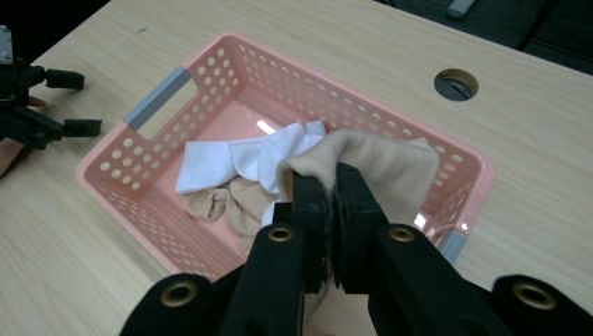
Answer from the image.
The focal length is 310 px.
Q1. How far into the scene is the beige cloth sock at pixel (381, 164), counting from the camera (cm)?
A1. 13.9

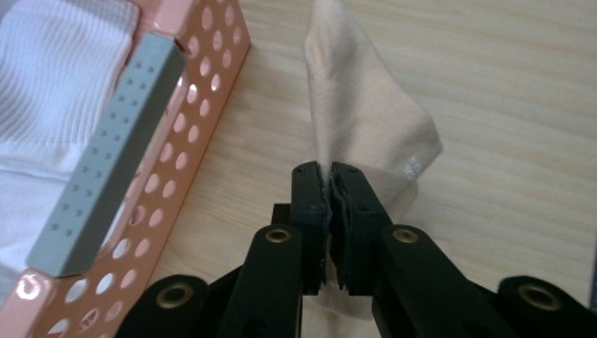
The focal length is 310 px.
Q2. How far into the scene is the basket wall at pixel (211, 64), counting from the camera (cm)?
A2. 15.0

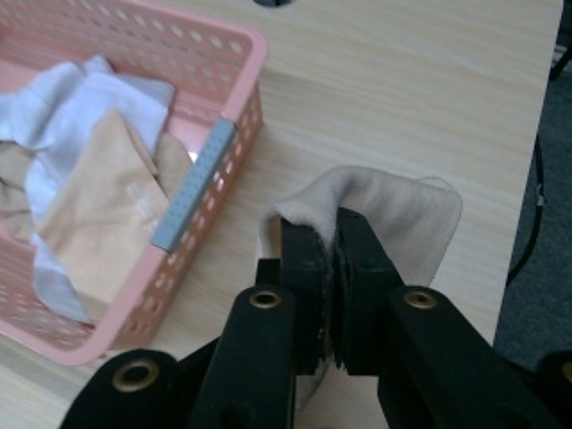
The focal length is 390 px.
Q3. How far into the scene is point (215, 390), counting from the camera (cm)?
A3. 5.1

